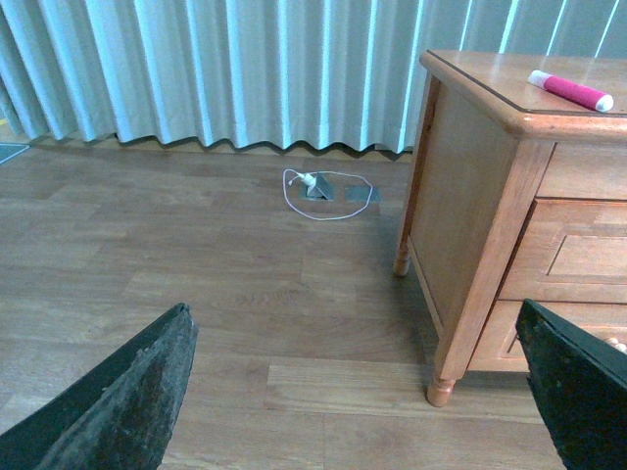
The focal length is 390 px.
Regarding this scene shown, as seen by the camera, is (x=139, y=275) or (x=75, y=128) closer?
(x=139, y=275)

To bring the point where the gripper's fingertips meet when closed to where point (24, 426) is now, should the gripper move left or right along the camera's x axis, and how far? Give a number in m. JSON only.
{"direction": "left", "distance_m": 0.055}

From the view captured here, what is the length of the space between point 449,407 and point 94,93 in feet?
5.270

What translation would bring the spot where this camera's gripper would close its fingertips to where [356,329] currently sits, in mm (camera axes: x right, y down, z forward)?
(81, 169, 726)

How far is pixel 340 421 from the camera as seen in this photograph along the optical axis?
0.649 metres

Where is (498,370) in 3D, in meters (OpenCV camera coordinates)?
(0.286, 0.200, 0.599)

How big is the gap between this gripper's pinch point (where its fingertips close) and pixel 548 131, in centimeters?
36.3

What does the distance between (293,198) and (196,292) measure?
0.515 meters

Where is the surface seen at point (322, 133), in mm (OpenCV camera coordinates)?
(39, -428, 1562)

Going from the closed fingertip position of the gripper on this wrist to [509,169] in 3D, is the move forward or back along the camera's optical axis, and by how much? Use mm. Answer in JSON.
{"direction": "forward", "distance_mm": 306}

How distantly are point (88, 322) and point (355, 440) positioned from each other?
59.5 cm

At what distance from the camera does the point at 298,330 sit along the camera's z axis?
0.821 m

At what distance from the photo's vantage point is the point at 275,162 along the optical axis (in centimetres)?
154.8

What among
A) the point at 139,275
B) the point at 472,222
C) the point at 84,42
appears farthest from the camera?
the point at 84,42

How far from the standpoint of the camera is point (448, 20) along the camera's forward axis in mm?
1273

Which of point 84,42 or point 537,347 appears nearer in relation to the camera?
point 537,347

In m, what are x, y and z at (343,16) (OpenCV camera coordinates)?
(0.104, -0.774, 1.337)

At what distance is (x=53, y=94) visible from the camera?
1503mm

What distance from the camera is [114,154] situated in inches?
61.63

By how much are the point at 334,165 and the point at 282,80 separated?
1.211 ft

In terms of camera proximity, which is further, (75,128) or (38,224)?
(75,128)

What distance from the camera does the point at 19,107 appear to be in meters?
1.512

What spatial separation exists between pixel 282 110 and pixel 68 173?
2.678ft

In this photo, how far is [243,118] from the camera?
1.532m

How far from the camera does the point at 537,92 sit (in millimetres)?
434

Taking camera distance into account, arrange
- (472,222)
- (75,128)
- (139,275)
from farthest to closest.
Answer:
(75,128)
(139,275)
(472,222)

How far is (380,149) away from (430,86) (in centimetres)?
99.4
